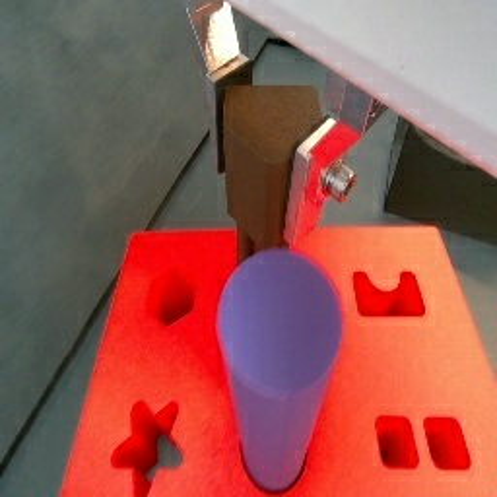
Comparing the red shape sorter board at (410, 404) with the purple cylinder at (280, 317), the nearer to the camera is the purple cylinder.
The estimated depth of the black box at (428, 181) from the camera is 26.1 cm.
